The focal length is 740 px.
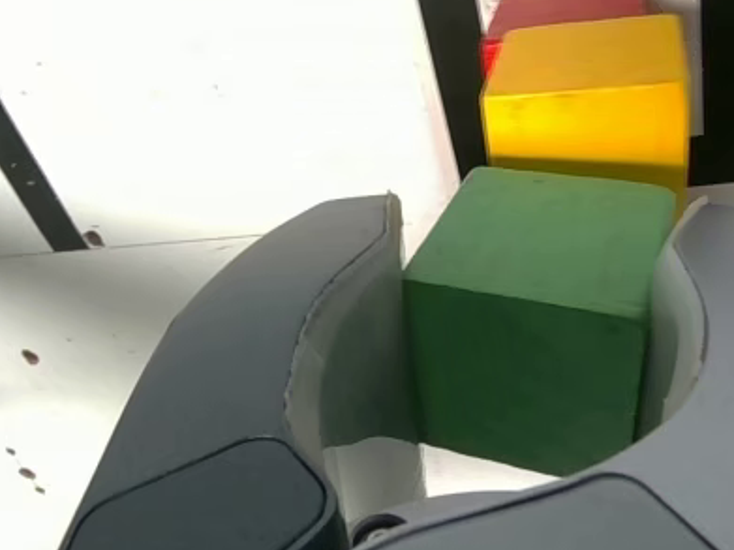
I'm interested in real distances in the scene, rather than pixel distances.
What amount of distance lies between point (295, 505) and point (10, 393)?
39.3cm

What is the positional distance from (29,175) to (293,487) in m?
0.28

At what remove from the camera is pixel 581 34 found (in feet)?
0.53

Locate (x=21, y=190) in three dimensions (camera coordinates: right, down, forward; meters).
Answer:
(-0.144, -0.035, 0.313)

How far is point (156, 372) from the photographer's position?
88 mm

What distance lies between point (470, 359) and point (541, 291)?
0.056ft

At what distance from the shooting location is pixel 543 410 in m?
0.12

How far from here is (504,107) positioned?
146mm

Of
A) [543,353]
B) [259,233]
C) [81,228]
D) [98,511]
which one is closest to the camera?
[98,511]

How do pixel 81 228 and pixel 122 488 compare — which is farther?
pixel 81 228

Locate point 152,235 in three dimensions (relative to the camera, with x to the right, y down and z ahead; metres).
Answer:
(-0.088, -0.016, 0.309)

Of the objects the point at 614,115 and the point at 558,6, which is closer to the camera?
the point at 614,115

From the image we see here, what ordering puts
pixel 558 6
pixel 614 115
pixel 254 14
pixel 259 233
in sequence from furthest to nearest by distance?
pixel 259 233 > pixel 254 14 > pixel 558 6 > pixel 614 115

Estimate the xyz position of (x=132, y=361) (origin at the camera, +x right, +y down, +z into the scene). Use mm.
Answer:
(-114, 42, 365)

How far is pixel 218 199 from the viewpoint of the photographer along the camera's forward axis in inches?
11.35

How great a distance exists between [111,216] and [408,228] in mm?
126

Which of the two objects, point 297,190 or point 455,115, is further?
point 297,190

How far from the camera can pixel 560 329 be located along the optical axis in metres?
0.11

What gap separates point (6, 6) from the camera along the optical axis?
26.0 cm

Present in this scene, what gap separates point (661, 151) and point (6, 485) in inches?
18.57

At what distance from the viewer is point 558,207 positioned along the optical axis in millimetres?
124

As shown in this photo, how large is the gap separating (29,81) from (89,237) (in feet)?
0.23

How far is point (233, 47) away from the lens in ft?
0.81
